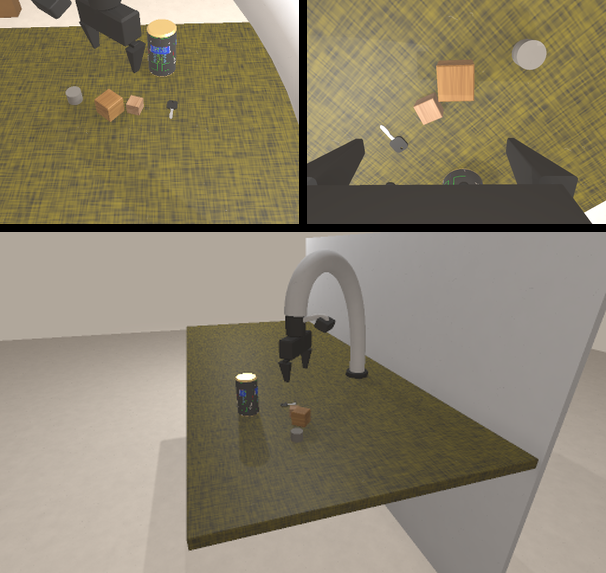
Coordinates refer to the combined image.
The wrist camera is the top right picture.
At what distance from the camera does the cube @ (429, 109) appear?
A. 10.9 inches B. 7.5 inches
A
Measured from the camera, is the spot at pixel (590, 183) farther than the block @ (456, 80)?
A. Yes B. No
A
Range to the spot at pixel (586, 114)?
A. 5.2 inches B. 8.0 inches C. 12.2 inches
C
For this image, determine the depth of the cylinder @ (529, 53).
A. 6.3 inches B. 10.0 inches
B
